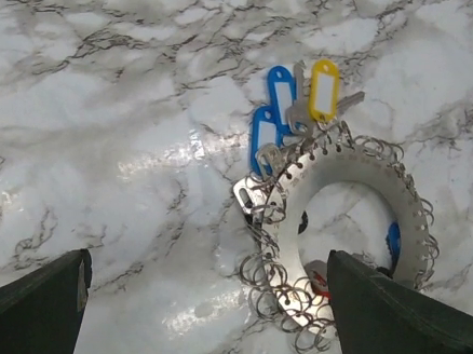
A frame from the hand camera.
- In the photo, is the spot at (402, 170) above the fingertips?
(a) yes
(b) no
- a
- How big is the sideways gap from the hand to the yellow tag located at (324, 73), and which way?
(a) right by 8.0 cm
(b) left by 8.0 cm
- a
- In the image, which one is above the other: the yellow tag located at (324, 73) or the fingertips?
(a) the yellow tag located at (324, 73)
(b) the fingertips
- a
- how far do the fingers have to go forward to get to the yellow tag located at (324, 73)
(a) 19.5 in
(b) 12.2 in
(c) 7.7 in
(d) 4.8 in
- c
